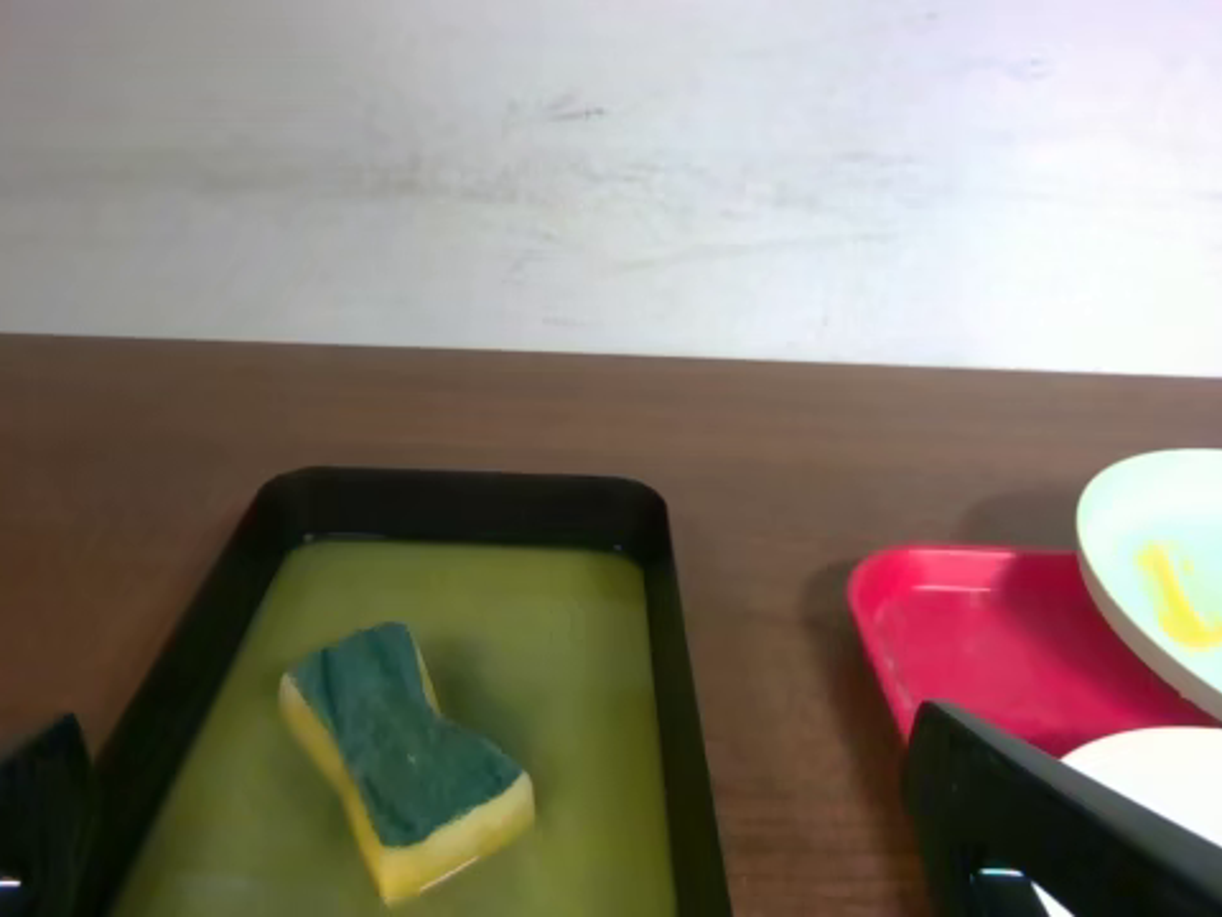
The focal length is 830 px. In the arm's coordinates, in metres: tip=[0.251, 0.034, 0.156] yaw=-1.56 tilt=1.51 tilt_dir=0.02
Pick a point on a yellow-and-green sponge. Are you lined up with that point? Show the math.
Yellow-and-green sponge: at (436, 793)
Going straight down, the gripper lands: below the picture
Offset right in the picture ~ -0.021 m
Offset up in the picture ~ 0.102 m
Picture right, in the arm's axes = (cos(yaw), sin(yaw)) = (cos(-1.56), sin(-1.56)) = (0.011, -1.000)
Picture up, in the arm's axes = (-sin(yaw), cos(yaw)) = (1.000, 0.011)
Move = offset right * picture right + offset up * picture up = -0.021 * (0.011, -1.000) + 0.102 * (1.000, 0.011) = (0.102, 0.022) m
Target = tip + move = (0.251, 0.034) + (0.102, 0.022) = (0.353, 0.056) m
Distance to move = sqrt(0.102**2 + 0.022**2) = 0.104 m
Lined up (within 0.02 m)? 0.104 >= 0.02, so no
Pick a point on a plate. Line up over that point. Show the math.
Plate: at (1195, 513)
Going straight down, the gripper lands: below the picture
Offset right in the picture ~ 0.328 m
Offset up in the picture ~ 0.261 m
Picture right, in the arm's axes = (cos(yaw), sin(yaw)) = (cos(-1.56), sin(-1.56)) = (0.011, -1.000)
Picture up, in the arm's axes = (-sin(yaw), cos(yaw)) = (1.000, 0.011)
Move = offset right * picture right + offset up * picture up = 0.328 * (0.011, -1.000) + 0.261 * (1.000, 0.011) = (0.265, -0.325) m
Target = tip + move = (0.251, 0.034) + (0.265, -0.325) = (0.516, -0.291) m
Distance to move = sqrt(0.265**2 + (-0.325)**2) = 0.419 m
Already lined up (within 0.02 m)? 0.419 >= 0.02, so no
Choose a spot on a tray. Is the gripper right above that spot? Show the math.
Tray: at (991, 638)
Going straight down, the gripper lands: below the picture
Offset right in the picture ~ 0.206 m
Offset up in the picture ~ 0.201 m
Picture right, in the arm's axes = (cos(yaw), sin(yaw)) = (cos(-1.56), sin(-1.56)) = (0.011, -1.000)
Picture up, in the arm's axes = (-sin(yaw), cos(yaw)) = (1.000, 0.011)
Move = offset right * picture right + offset up * picture up = 0.206 * (0.011, -1.000) + 0.201 * (1.000, 0.011) = (0.203, -0.204) m
Target = tip + move = (0.251, 0.034) + (0.203, -0.204) = (0.454, -0.170) m
Distance to move = sqrt(0.203**2 + (-0.204)**2) = 0.288 m
Lined up (within 0.02 m)? 0.288 >= 0.02, so no
